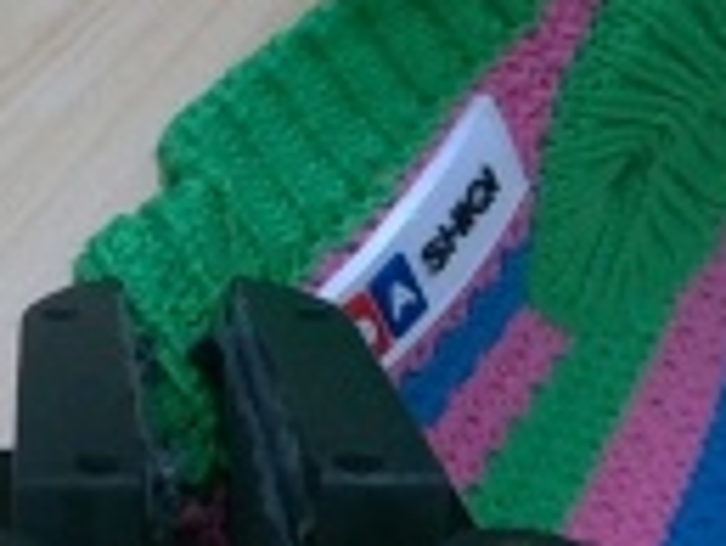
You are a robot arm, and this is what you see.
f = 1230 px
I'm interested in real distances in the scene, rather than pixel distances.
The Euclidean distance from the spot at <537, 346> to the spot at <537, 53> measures 4.3cm.
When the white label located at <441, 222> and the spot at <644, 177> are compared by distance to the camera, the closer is the white label located at <441, 222>.
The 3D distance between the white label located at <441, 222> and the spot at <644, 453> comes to 6.6cm.
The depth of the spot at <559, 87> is 15.2cm.
